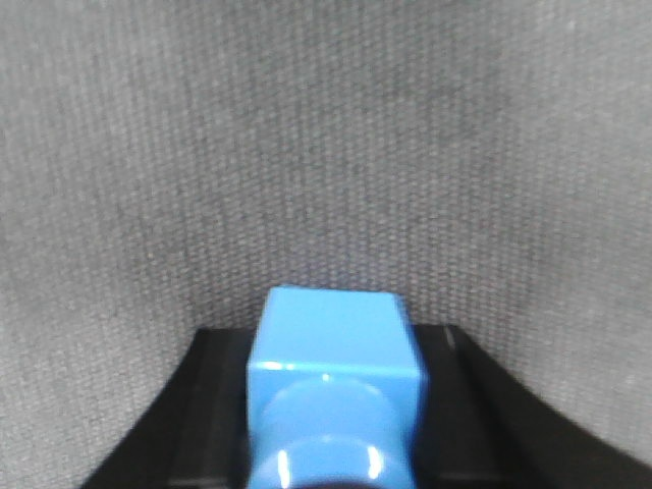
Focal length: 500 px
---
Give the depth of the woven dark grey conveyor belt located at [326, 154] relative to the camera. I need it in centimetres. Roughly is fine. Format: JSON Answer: {"estimate_cm": 11}
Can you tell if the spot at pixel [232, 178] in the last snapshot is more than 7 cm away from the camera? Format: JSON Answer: {"estimate": true}
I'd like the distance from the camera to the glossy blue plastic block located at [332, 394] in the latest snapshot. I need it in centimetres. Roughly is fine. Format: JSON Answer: {"estimate_cm": 8}
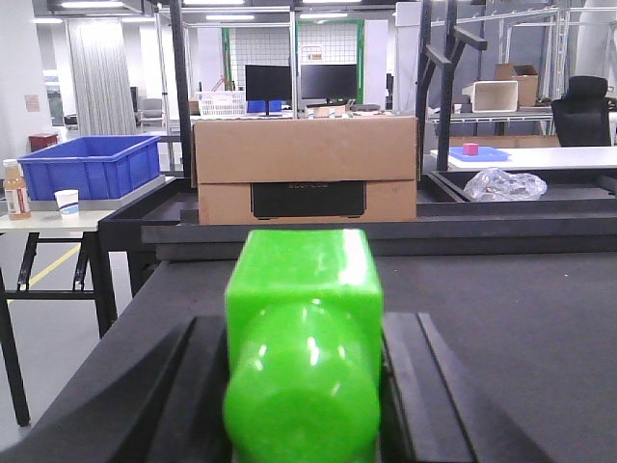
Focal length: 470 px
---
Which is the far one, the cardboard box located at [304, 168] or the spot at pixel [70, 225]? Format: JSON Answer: {"estimate": "spot at pixel [70, 225]"}
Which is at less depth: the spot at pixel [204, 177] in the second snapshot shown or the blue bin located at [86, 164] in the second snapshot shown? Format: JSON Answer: {"estimate": "spot at pixel [204, 177] in the second snapshot shown"}
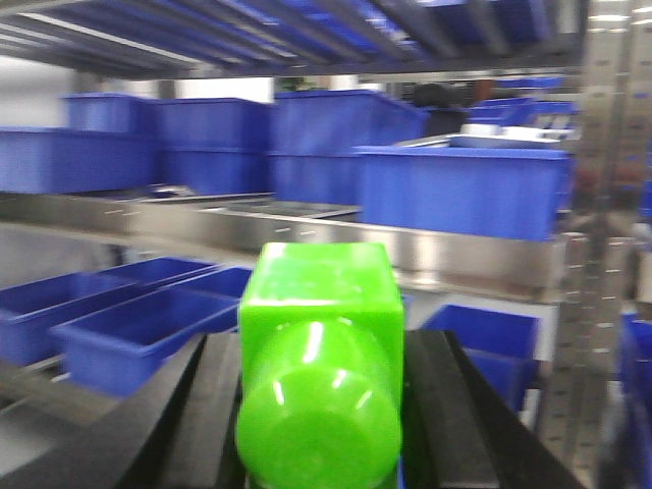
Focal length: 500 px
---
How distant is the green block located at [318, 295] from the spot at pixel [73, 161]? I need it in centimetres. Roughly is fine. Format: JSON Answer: {"estimate_cm": 151}
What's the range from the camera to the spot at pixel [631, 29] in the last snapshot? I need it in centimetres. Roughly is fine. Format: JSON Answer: {"estimate_cm": 81}
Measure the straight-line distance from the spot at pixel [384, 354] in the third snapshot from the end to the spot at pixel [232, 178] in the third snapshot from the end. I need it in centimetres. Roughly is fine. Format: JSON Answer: {"estimate_cm": 5}
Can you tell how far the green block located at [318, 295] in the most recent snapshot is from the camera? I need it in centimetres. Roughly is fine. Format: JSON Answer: {"estimate_cm": 9}
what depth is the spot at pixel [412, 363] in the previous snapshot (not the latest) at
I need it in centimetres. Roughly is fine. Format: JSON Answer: {"estimate_cm": 9}
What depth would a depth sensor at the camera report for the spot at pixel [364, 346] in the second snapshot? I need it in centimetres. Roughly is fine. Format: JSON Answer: {"estimate_cm": 8}
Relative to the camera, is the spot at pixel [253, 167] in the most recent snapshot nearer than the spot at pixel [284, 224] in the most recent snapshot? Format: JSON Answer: {"estimate": false}
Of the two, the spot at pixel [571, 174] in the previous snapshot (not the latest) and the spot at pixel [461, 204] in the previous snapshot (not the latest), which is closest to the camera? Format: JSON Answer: {"estimate": "spot at pixel [461, 204] in the previous snapshot (not the latest)"}
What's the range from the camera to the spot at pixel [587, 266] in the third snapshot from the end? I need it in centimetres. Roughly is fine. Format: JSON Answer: {"estimate_cm": 11}
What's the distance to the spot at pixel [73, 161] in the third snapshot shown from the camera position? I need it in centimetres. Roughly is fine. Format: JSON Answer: {"estimate_cm": 143}
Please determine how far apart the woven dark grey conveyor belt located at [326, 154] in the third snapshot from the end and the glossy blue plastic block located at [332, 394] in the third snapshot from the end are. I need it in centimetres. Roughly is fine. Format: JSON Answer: {"estimate_cm": 5}
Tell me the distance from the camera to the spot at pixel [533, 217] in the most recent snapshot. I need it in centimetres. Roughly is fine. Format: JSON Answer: {"estimate_cm": 86}
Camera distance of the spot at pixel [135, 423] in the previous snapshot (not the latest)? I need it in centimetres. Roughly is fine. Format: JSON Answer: {"estimate_cm": 7}
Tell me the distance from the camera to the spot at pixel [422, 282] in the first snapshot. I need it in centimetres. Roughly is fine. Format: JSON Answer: {"estimate_cm": 11}
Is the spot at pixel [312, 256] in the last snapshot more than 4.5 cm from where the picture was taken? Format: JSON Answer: {"estimate": true}
